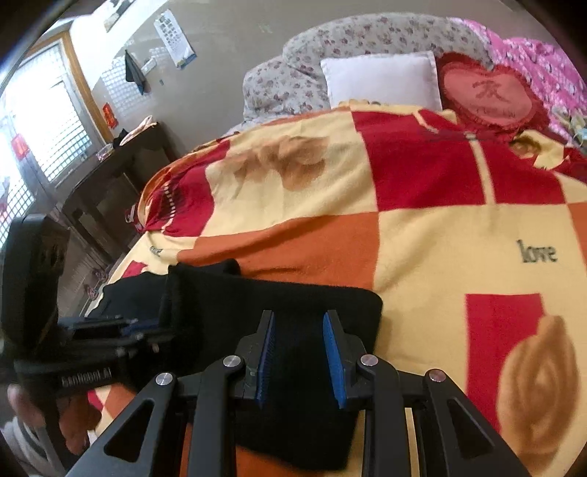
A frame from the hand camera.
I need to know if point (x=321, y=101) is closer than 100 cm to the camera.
Yep.
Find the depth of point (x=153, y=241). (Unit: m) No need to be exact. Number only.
0.37
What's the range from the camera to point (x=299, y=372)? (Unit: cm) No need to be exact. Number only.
13
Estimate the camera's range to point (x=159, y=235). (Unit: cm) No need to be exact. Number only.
38
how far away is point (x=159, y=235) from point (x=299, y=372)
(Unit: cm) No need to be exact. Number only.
38
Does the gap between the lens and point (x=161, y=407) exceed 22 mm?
Yep.
